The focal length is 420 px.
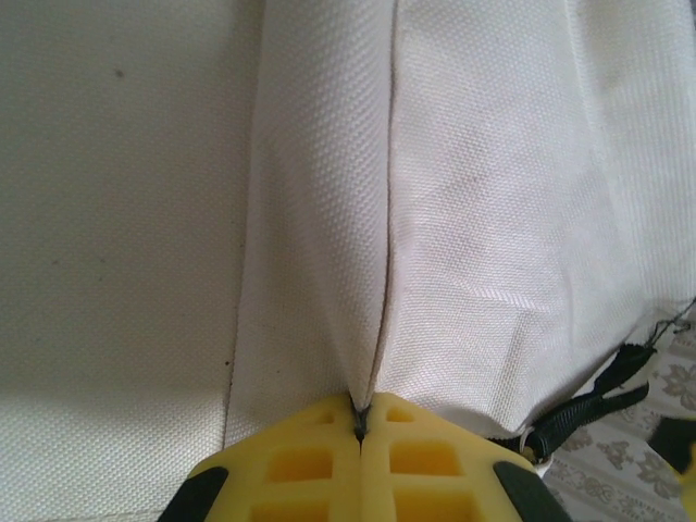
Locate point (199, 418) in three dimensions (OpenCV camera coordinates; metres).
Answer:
(-0.034, 0.034, 0.093)

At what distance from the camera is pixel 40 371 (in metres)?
0.083

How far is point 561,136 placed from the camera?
104 millimetres

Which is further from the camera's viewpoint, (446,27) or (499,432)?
(499,432)

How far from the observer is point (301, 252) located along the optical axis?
0.083 m

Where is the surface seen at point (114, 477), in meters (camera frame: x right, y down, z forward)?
(-0.052, 0.047, 0.091)

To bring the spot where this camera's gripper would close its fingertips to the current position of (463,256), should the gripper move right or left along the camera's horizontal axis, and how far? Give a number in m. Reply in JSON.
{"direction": "right", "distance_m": 0.025}

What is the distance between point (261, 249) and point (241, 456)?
0.039 metres

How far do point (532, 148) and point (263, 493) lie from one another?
0.300 feet

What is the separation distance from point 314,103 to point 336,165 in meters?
0.011

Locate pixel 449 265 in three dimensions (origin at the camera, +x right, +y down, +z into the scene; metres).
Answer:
(0.023, 0.001, 0.099)

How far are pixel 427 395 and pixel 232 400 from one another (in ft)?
0.151

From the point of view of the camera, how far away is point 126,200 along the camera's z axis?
81 millimetres

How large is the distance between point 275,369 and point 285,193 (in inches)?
1.48

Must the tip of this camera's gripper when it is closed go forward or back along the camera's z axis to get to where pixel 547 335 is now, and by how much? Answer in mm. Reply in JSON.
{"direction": "forward", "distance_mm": 23}

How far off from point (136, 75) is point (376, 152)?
0.151 feet

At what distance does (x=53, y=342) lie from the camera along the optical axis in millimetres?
83

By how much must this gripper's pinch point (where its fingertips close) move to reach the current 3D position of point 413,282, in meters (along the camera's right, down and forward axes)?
(0.012, -0.030, 0.001)

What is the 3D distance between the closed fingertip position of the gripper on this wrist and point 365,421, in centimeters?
1.7

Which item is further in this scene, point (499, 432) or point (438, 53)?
point (499, 432)

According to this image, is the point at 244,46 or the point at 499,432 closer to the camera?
the point at 244,46

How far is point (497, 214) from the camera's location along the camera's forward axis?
10.1 centimetres

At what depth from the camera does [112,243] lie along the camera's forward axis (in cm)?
8.2

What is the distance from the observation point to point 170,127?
0.081m

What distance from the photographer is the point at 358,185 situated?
3.00 inches
